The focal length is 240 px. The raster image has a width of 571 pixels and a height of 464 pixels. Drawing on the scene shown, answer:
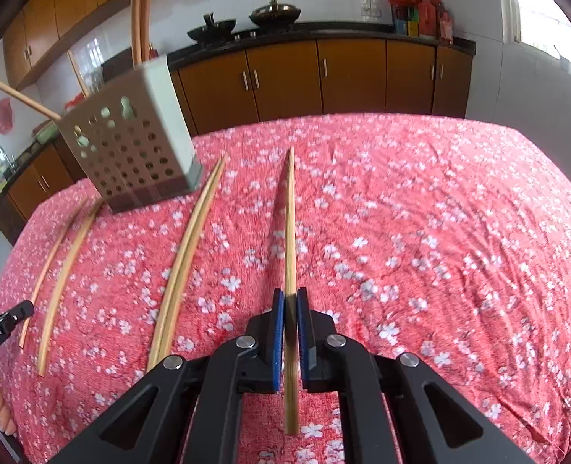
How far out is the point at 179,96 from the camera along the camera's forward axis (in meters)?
1.085

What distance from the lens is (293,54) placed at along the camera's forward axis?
1.005 meters

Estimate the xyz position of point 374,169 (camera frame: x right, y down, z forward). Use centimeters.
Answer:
(9.1, -6.5, 22.4)

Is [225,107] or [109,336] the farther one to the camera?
[225,107]

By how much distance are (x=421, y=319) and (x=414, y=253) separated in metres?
0.051

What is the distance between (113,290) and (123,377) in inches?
3.22

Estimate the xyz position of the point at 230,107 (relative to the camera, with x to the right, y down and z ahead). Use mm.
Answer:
(-315, -716, 1195)

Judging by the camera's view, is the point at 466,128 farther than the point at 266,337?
Yes

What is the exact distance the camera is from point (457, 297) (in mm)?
120

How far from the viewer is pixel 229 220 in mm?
199

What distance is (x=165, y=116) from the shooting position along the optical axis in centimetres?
17.6

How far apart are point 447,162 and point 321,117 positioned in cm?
19.5

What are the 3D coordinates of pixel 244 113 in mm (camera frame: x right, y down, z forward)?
(-242, -690, 1237)

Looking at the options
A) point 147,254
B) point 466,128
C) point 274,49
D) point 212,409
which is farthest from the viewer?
point 274,49

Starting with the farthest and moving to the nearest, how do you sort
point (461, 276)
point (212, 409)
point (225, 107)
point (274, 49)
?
point (225, 107), point (274, 49), point (461, 276), point (212, 409)

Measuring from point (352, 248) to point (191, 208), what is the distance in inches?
6.12

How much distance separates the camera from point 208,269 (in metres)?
0.166

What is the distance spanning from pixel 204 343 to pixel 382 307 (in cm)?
11.1

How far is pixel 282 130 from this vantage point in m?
0.309

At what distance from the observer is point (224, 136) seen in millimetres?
323

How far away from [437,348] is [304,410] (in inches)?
3.25

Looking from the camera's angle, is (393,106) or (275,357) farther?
(393,106)

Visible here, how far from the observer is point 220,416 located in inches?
1.78
